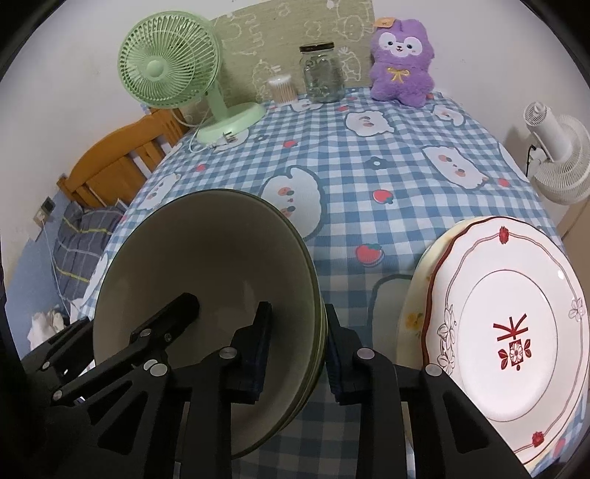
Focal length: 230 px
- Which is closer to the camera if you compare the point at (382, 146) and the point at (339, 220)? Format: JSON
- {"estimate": "point at (339, 220)"}
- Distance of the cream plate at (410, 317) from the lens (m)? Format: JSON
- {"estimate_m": 0.112}
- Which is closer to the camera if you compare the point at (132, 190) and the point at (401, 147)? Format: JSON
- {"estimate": "point at (401, 147)"}
